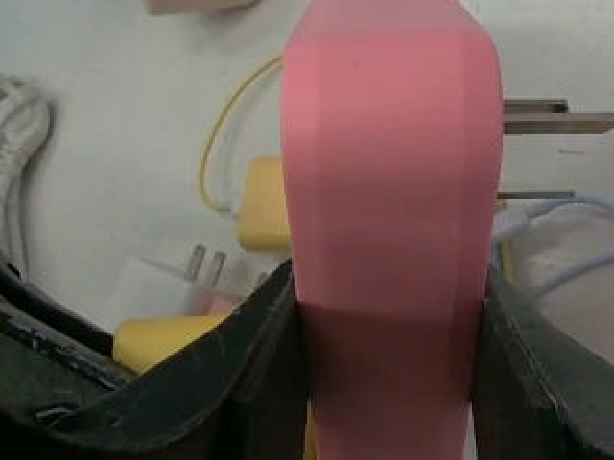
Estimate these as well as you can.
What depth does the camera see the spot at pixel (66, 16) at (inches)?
Close to 20.3 inches.
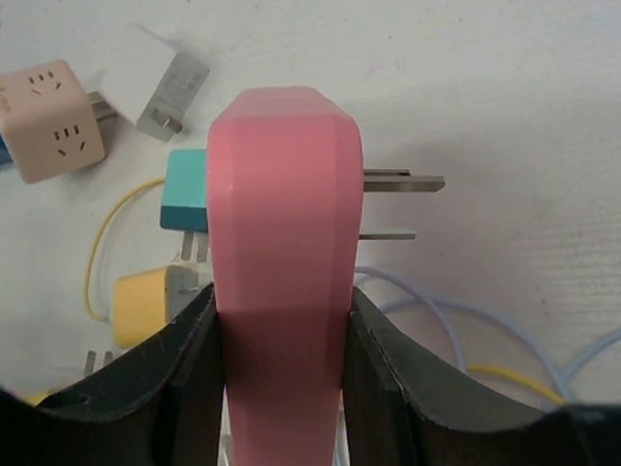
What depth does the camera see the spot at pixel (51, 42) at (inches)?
Close to 17.7 inches.
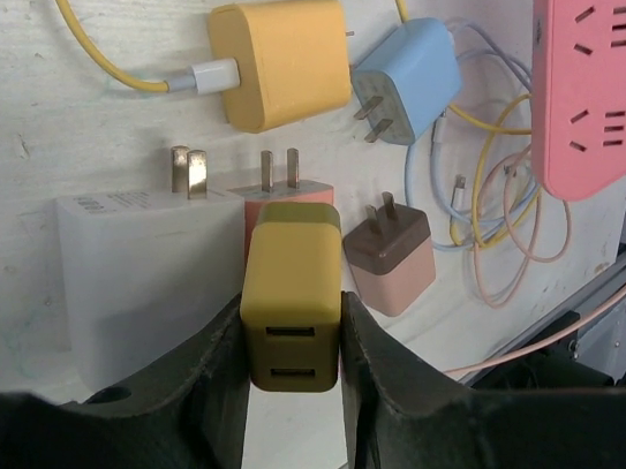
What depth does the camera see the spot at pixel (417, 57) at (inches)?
Close to 7.5 inches.
